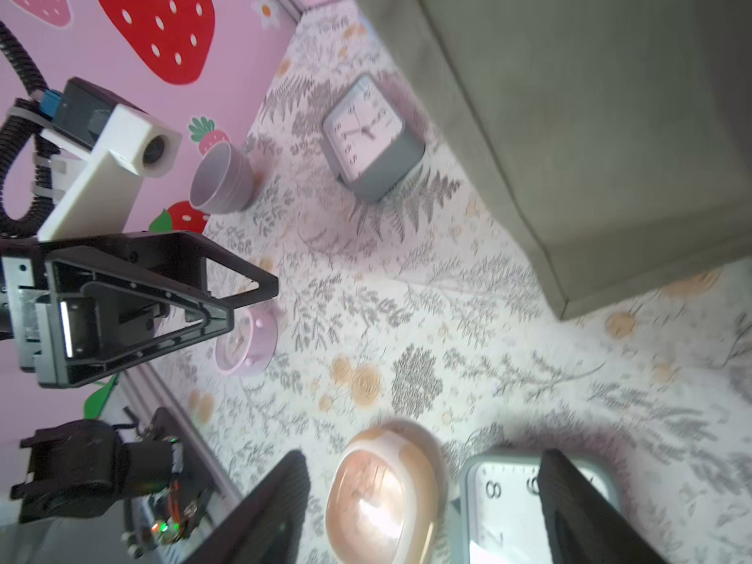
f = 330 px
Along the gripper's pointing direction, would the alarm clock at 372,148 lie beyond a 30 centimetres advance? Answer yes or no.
Yes
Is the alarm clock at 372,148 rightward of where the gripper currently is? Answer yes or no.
No
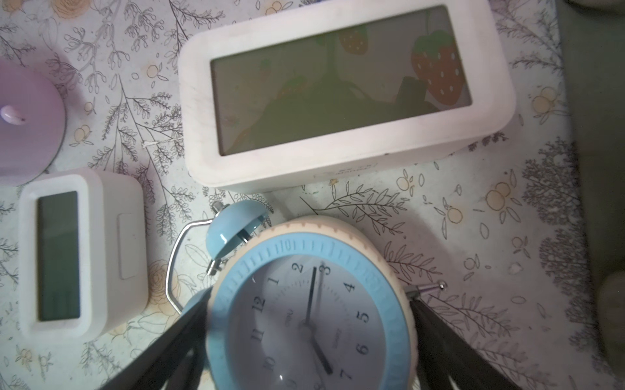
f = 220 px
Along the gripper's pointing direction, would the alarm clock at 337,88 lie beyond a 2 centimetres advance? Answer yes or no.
Yes
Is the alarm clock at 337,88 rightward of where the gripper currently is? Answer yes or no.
Yes
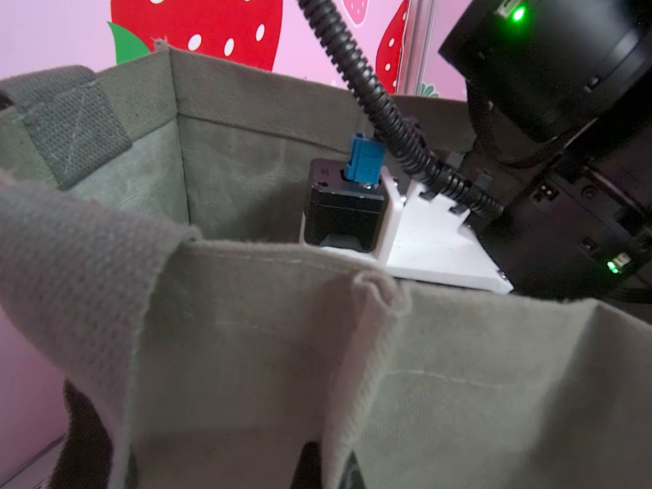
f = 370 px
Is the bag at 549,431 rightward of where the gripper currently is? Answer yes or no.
Yes
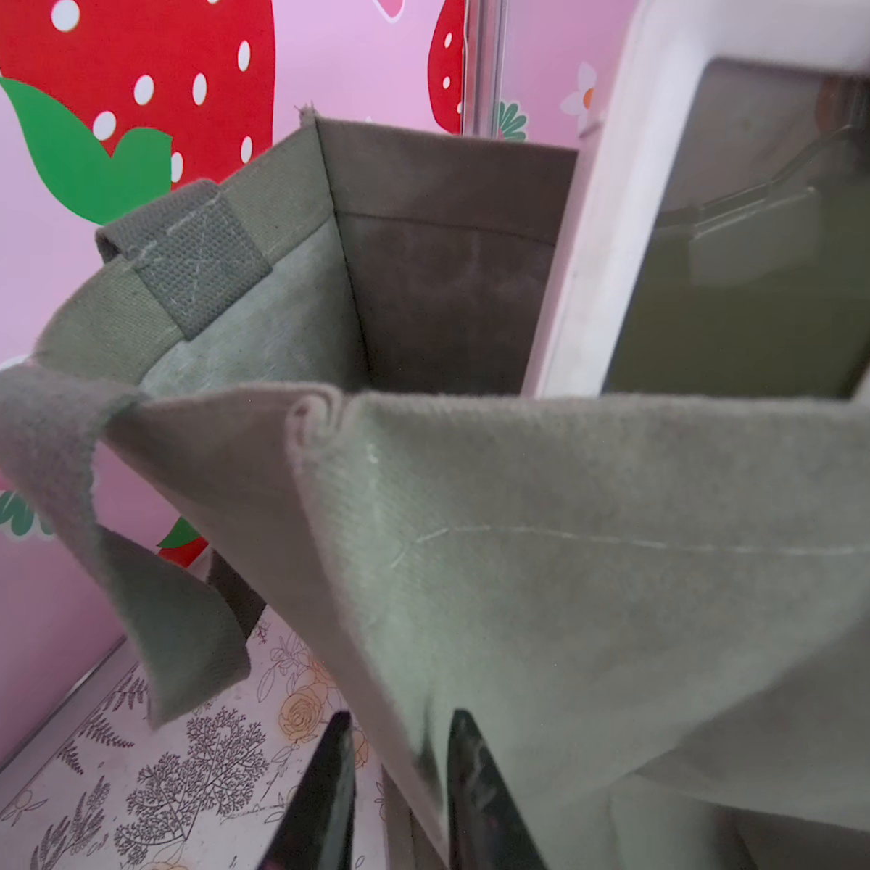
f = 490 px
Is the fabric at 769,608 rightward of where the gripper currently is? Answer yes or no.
Yes
